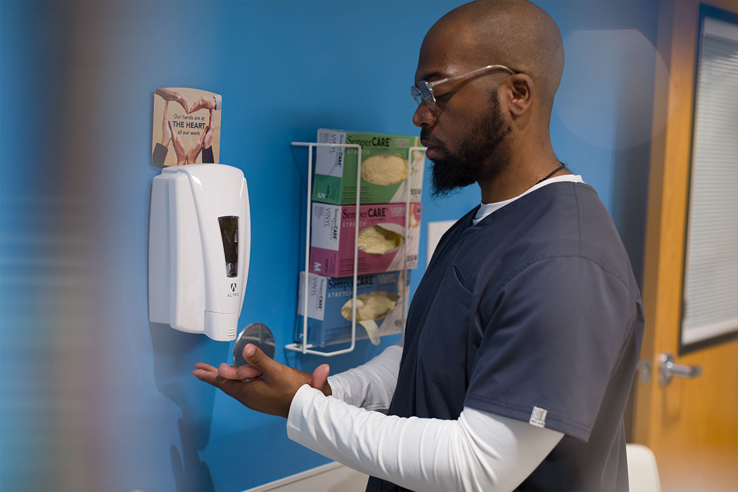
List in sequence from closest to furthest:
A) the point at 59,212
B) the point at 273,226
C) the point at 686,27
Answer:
the point at 59,212 < the point at 273,226 < the point at 686,27

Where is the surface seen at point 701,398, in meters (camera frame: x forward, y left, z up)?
(2.06, -1.10, -0.51)

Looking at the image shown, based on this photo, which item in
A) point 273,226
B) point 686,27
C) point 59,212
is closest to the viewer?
point 59,212

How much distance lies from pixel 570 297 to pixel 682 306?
1406 mm

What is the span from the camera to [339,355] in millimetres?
1332

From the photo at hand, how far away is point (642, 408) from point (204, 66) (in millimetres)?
1616

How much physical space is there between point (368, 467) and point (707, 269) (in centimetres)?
168

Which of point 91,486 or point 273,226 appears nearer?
point 91,486

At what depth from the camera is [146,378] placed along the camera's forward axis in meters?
1.01

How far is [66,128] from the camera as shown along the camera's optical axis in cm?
87

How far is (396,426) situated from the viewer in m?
0.82

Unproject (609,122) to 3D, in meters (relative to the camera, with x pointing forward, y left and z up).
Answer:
(1.93, -0.75, 0.38)

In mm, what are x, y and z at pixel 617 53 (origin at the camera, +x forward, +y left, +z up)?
(1916, -765, 594)

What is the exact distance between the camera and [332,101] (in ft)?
4.06

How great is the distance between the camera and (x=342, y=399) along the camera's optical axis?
1.07 meters

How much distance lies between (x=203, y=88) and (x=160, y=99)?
9cm

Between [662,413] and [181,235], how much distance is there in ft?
5.34

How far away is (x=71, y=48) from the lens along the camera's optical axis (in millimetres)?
869

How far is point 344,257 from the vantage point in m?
1.20

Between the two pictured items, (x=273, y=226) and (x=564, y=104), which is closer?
(x=273, y=226)

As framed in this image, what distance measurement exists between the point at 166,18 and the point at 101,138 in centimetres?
22

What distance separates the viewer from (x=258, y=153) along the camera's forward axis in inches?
44.3

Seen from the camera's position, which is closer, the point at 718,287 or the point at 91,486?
the point at 91,486
